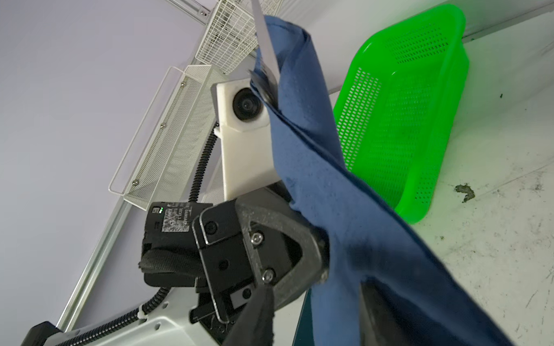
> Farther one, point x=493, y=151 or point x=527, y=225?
point x=493, y=151
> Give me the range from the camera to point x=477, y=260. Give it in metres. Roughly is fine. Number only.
0.34
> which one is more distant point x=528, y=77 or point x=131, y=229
point x=131, y=229
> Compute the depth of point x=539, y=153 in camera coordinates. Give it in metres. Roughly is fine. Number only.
0.31
